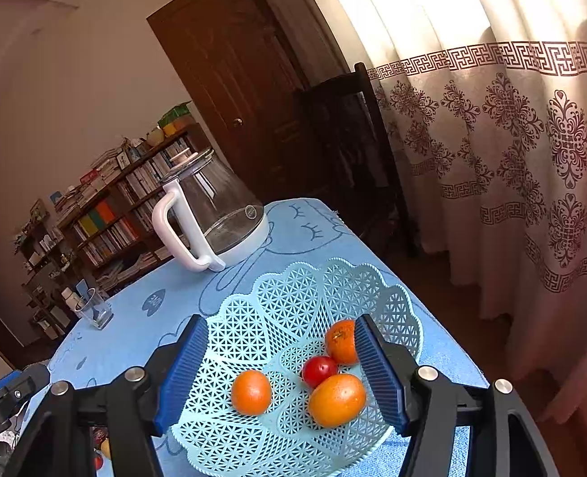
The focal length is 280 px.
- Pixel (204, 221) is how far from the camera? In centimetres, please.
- Roughly 43.8 cm.
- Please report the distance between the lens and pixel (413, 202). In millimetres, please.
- I'd estimate 1141 mm.
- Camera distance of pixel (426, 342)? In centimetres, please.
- It's 20.5 cm away.
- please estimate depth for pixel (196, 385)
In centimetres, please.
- It's 22.3 cm away.
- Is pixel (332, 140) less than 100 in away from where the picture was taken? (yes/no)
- Yes
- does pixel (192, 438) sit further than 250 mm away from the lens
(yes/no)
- No
